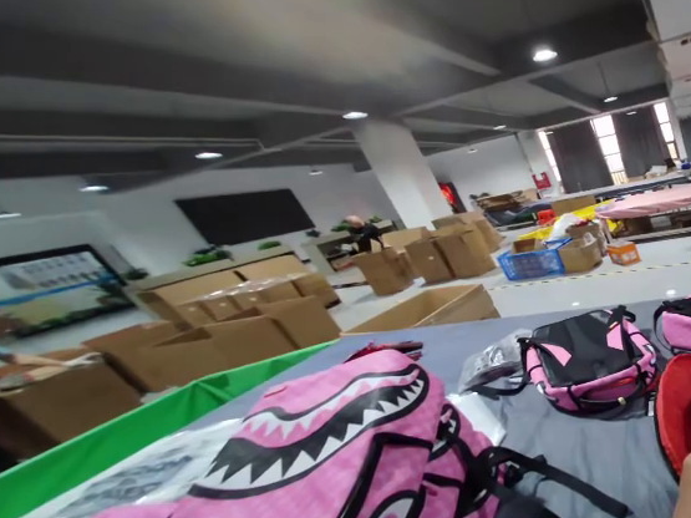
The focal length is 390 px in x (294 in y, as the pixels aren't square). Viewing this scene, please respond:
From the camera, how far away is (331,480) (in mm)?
636

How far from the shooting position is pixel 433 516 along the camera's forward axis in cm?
65.4

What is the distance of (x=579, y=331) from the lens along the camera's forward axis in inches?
44.39

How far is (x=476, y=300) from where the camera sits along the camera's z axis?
273.1 cm

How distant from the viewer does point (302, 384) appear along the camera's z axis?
954 millimetres

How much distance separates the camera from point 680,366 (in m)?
0.390

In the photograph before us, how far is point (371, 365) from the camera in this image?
863 mm

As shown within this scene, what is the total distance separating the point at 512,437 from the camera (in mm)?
954

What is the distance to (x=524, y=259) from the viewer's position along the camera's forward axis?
4.758m
